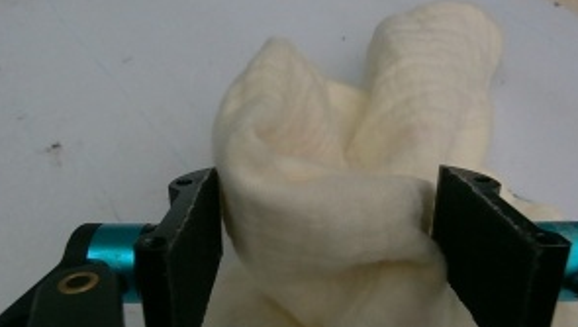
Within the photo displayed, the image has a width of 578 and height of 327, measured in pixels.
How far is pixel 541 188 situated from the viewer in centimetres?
17.2

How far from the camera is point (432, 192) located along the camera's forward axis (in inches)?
4.67

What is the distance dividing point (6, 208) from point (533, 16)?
0.268 meters

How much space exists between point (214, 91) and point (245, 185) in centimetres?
11.5

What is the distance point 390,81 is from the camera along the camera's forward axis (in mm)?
169

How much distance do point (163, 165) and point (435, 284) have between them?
4.89 inches

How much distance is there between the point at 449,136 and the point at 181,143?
0.111 metres

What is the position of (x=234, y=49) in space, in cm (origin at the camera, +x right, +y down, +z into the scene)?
(-2.8, -5.7, 21.8)

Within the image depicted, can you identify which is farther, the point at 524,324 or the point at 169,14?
the point at 169,14

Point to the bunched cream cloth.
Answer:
[339,173]

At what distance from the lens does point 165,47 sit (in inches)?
8.67

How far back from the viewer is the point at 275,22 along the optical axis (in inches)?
9.00

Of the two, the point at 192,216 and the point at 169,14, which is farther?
the point at 169,14

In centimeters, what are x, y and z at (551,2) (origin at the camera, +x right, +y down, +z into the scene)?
(14.1, -8.6, 23.3)

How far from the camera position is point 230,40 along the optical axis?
22.2 cm

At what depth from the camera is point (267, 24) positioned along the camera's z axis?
228mm

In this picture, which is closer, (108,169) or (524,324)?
(524,324)

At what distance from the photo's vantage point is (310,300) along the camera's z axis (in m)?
0.104
